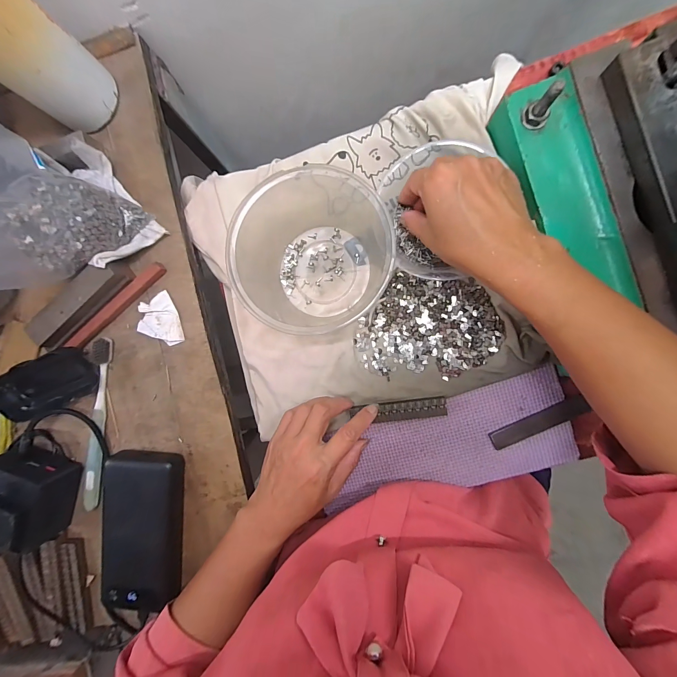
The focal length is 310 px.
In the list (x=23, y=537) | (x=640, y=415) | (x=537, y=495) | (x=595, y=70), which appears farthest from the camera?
(x=537, y=495)

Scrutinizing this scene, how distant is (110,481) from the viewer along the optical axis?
0.312 m

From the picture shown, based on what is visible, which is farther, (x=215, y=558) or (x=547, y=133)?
(x=215, y=558)

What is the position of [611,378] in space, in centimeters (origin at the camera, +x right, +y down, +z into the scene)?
(17.3, 2.5, 19.5)

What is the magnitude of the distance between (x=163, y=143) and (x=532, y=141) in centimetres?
35.2

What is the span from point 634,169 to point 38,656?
869 mm

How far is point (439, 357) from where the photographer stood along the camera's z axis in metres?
0.314

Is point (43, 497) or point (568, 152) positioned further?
point (43, 497)

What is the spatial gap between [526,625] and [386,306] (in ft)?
0.841

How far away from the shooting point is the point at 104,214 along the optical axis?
0.284m

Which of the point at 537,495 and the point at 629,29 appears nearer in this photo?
the point at 629,29

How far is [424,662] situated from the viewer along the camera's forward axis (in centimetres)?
18.3

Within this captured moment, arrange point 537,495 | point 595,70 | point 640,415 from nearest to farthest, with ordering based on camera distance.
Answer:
point 640,415 < point 595,70 < point 537,495

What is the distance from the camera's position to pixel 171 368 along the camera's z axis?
32.4 cm

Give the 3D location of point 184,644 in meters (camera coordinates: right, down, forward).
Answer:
(-0.131, 0.260, 0.262)

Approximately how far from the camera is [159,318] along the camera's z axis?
315mm

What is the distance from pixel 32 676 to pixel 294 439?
0.499 m

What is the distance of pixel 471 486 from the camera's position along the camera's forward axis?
32.2 centimetres

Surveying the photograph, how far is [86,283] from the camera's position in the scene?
29.6 cm

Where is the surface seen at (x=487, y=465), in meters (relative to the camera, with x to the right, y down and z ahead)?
(0.155, 0.132, 0.320)

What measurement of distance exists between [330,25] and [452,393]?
0.444 m

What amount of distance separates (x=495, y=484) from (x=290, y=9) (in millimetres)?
567

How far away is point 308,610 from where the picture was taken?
0.673 ft
